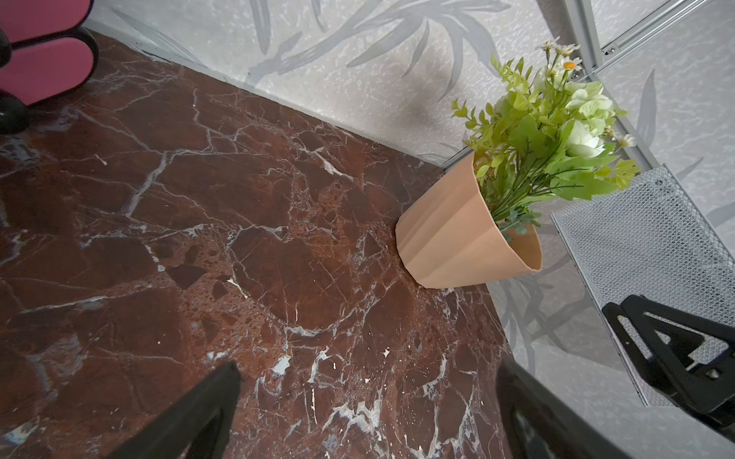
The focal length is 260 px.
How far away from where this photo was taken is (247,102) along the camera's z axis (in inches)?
15.12

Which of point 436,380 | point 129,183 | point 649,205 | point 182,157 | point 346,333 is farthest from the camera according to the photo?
point 649,205

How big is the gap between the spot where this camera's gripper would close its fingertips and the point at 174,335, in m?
0.219

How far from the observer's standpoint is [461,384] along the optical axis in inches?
17.86

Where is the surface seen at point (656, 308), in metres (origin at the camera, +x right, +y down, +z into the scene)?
(0.251, 0.065, 0.222)

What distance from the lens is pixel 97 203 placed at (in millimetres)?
229

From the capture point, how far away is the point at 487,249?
0.355 m

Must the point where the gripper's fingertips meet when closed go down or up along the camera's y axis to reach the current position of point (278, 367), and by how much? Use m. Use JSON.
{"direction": "down", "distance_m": 0.088}

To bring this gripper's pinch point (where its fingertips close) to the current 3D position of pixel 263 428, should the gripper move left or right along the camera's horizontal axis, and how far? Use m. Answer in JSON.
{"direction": "left", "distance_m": 0.097}

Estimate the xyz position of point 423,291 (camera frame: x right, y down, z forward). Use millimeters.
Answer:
(111, 112, 488)

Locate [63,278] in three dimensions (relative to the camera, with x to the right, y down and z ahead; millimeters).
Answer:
(-234, 36, 199)

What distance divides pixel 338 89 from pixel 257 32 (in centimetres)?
15.8

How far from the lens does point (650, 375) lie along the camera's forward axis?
0.903 feet

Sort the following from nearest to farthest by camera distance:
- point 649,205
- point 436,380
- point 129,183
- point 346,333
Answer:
point 129,183, point 346,333, point 436,380, point 649,205

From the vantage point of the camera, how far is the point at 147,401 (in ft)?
0.664

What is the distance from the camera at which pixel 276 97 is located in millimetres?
458

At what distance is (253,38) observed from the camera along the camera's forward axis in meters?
0.371

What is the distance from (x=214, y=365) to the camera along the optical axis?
9.42 inches

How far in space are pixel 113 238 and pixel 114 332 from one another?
7.6 cm

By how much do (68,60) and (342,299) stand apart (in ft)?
1.145

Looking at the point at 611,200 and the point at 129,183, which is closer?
the point at 129,183

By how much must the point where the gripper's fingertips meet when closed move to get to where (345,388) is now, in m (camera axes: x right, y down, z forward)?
(-0.025, 0.132, 0.217)

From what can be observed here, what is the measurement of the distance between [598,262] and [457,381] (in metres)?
0.414

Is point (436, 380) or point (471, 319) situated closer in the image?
point (436, 380)

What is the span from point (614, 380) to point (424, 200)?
1.826 feet

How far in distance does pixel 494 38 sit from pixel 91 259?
64.9 centimetres

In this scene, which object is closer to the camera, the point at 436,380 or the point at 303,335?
the point at 303,335
